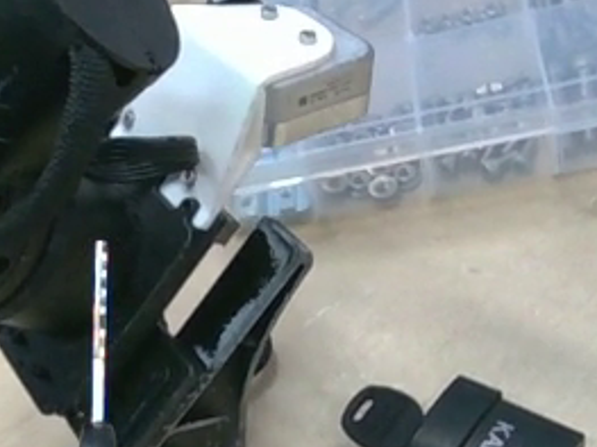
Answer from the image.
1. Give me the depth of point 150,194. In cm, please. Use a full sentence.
The image puts point 150,194 at a depth of 30 centimeters.
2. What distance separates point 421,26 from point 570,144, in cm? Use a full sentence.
The actual distance between point 421,26 and point 570,144 is close to 9 centimeters.
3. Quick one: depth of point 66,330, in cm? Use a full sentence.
The depth at point 66,330 is 30 centimeters.
